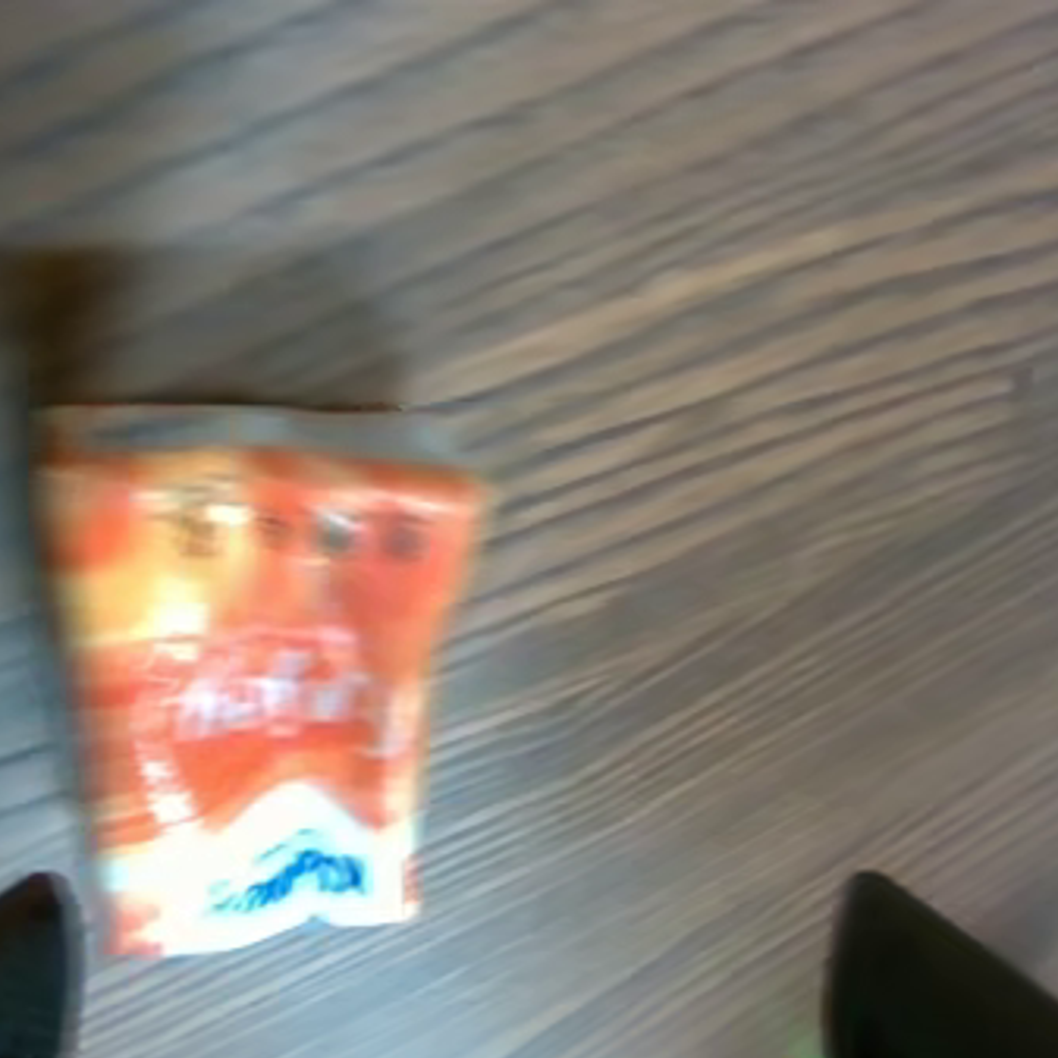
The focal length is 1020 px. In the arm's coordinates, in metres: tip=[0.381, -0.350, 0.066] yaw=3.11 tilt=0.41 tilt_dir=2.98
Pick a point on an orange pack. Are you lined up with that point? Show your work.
Orange pack: at (259, 529)
Where the gripper would land: (304, 702)
Error right in the picture ≈ -0.003 m
Error up in the picture ≈ 0.023 m
Picture right, in the arm's axes = (cos(yaw), sin(yaw)) = (cos(3.11), sin(3.11)) = (-1.000, 0.032)
Picture up, in the arm's axes = (-sin(yaw), cos(yaw)) = (-0.032, -1.000)
Move = error right × picture right + error up × picture up = -0.003 × (-1.000, 0.032) + 0.023 × (-0.032, -1.000) = (0.002, -0.023) m
New position = tip + move = (0.381, -0.350) + (0.002, -0.023) = (0.383, -0.373) m
Distance to move = √(0.002² + (-0.023)²) = 0.023 m
Lined up (within 0.02 m)? 0.023 ≥ 0.02, so no
